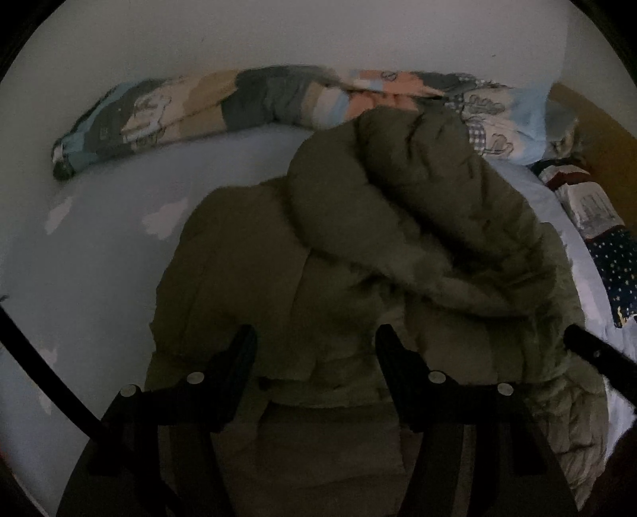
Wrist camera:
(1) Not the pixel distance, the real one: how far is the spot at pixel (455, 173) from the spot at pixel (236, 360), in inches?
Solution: About 8.1 in
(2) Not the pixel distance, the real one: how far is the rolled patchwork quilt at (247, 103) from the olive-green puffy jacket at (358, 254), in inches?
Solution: About 19.1 in
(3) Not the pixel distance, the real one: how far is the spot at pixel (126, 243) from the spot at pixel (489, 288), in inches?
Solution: About 16.4 in
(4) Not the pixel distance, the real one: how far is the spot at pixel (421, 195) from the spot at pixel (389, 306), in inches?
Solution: About 3.4 in
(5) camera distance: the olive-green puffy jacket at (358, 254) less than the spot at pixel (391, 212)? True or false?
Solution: True
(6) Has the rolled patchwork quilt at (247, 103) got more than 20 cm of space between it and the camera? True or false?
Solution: True
